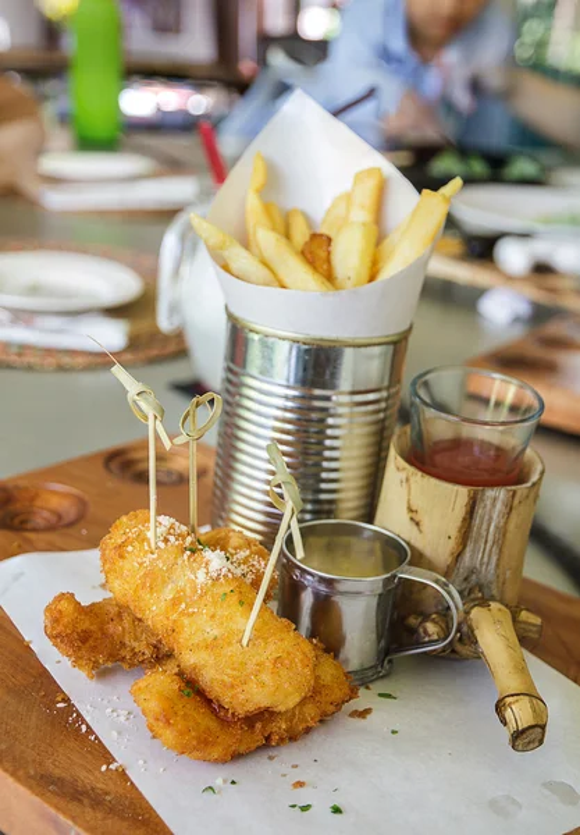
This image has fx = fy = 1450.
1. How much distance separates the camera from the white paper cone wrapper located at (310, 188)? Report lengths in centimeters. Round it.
64 cm from the camera.
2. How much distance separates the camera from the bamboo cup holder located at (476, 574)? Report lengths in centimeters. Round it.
56 cm from the camera.
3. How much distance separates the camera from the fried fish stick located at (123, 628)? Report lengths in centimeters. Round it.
53 cm from the camera.
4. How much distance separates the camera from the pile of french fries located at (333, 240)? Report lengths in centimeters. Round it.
60 cm from the camera.
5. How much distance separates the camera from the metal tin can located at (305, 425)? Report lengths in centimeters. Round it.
58 cm from the camera.
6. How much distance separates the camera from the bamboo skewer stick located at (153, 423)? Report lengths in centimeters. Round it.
51 cm from the camera.
